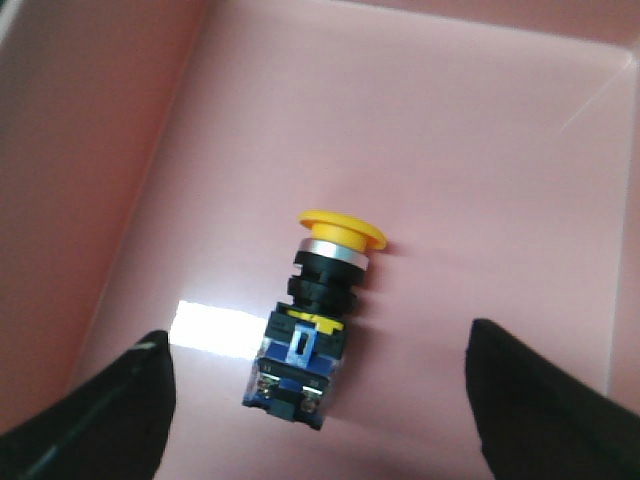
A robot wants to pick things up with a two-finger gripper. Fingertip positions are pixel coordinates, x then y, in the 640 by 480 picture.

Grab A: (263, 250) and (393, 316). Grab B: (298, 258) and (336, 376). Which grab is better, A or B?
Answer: A

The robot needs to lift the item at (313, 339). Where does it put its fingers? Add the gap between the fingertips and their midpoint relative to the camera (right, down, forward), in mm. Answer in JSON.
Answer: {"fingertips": [[259, 299], [376, 332]], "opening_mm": 53, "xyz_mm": [0, 37, 212]}

